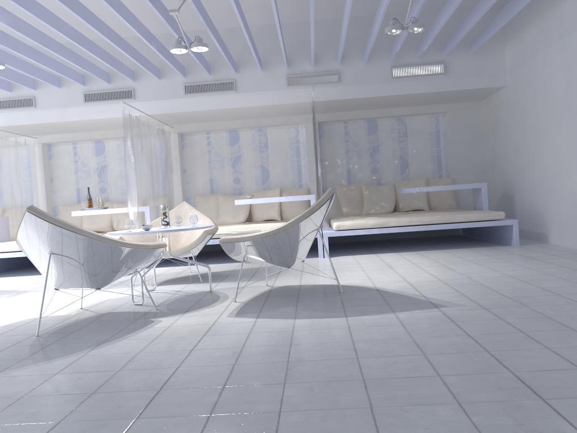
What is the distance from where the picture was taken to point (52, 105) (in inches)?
272

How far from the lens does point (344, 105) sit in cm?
718

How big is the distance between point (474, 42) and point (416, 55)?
74cm

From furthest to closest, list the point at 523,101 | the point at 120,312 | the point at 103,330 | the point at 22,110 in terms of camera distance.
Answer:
the point at 22,110 → the point at 523,101 → the point at 120,312 → the point at 103,330

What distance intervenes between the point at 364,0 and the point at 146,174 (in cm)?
350

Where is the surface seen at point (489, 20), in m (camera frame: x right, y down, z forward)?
(2.65, -2.58, 6.57)

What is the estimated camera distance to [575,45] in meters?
4.87

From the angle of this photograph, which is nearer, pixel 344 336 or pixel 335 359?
pixel 335 359

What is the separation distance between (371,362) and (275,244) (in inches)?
57.3

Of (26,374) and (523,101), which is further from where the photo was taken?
(523,101)

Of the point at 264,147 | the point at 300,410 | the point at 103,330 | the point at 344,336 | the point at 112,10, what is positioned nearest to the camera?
the point at 300,410

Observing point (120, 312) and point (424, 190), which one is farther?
point (424, 190)

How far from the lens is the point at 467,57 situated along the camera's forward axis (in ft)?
21.7

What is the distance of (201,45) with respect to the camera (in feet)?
15.9

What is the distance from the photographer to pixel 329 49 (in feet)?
21.9

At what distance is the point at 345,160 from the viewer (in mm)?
7915

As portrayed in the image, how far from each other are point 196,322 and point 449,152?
586 centimetres

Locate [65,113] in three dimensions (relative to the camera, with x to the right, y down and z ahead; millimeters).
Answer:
(-3078, -1420, 6901)

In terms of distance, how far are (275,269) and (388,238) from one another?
3154 millimetres

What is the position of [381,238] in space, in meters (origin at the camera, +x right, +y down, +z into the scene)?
(1.43, 0.34, 7.73)

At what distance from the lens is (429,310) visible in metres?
2.85

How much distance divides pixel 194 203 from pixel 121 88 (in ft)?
6.90

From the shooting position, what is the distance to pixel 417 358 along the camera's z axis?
6.68 feet
